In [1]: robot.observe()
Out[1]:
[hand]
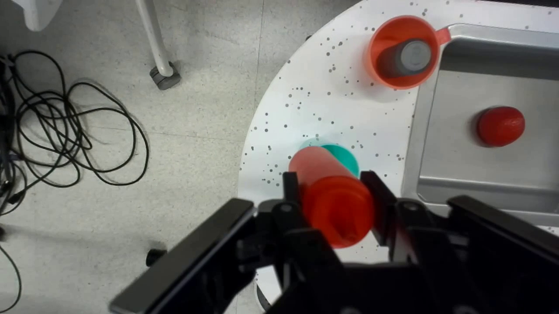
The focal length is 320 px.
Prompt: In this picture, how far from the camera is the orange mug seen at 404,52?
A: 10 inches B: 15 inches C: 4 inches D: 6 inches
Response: A

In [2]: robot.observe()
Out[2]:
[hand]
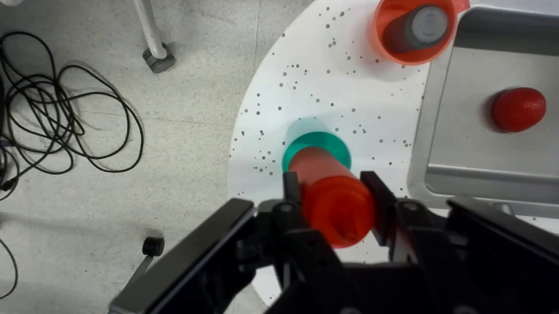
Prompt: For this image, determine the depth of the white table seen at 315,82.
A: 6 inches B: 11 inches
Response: B

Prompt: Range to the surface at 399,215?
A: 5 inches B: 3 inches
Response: A

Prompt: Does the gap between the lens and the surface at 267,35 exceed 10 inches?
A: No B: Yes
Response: B

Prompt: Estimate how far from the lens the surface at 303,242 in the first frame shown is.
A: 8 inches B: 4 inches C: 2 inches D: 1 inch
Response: B

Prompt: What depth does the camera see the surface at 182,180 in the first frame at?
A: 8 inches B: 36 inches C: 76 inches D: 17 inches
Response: B

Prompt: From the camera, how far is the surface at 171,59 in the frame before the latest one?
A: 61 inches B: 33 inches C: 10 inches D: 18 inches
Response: B

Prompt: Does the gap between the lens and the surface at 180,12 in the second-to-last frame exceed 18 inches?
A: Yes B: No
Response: A

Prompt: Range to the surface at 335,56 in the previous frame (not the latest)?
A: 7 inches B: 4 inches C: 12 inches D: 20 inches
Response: C

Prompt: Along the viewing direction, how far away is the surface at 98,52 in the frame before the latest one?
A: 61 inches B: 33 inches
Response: B

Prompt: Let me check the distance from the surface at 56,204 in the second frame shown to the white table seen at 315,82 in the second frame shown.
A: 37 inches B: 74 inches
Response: A

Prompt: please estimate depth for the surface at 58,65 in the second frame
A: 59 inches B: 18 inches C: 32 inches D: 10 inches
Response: C

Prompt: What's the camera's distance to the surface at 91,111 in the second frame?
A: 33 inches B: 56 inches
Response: A

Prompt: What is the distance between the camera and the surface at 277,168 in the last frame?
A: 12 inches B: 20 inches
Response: A

